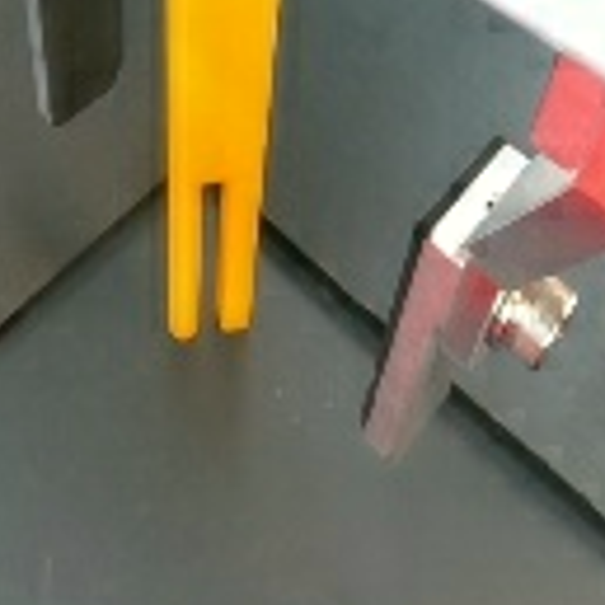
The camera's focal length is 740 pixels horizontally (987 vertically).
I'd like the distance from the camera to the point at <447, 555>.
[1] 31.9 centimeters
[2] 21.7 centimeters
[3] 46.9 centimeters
1
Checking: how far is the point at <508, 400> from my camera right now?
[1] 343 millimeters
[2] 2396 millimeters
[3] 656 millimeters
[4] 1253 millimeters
1
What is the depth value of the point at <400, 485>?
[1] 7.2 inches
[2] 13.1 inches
2
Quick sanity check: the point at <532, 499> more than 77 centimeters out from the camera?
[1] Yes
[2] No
2
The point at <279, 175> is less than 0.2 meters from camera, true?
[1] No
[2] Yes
1
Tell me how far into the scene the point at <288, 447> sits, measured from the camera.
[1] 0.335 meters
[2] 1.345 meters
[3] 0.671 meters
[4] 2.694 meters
1
